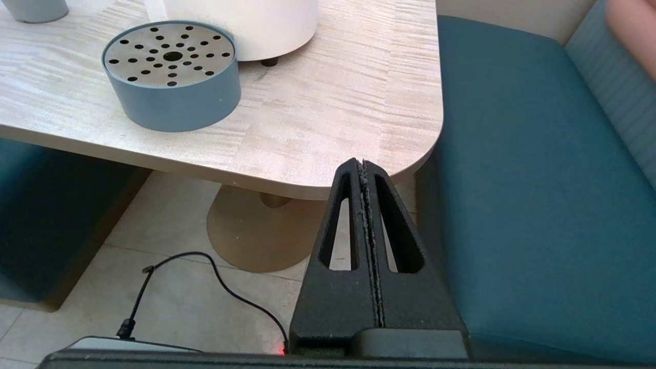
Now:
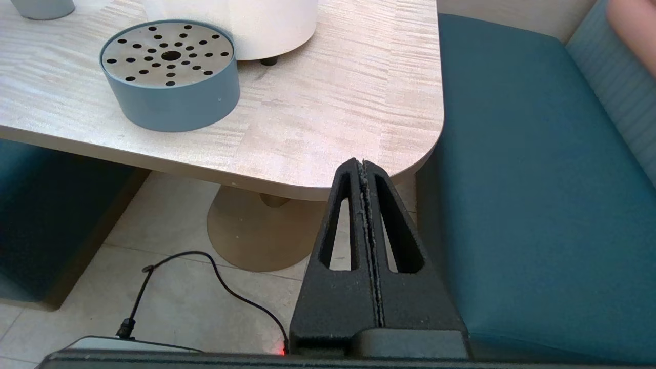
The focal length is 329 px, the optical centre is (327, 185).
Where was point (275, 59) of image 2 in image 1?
[276, 60]
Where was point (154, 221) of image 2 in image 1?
[154, 222]
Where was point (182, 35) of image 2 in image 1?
[184, 35]
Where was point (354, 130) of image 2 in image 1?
[354, 130]
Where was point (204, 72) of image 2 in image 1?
[205, 72]
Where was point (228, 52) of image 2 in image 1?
[229, 53]
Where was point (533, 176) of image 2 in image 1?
[533, 177]
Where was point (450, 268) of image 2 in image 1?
[449, 268]
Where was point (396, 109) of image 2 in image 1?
[396, 110]
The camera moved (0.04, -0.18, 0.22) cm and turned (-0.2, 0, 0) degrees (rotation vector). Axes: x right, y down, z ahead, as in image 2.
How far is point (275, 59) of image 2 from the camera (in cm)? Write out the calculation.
Same point in image 1: (276, 60)
Lens distortion: small
With the camera's turn undone = (276, 60) rotated by (0.2, 0, 0) degrees = (276, 59)
Disparity in x = 276 − 275 = 1 px, too small to triangulate
Depth by eye ≈ 39.9 cm
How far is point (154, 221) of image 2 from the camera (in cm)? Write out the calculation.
Same point in image 1: (154, 222)
Lens distortion: small
With the camera's turn undone = (154, 222) rotated by (0.2, 0, 0) degrees = (154, 221)
Disparity in x = 154 − 154 = 0 px, too small to triangulate
Depth by eye ≈ 103.3 cm
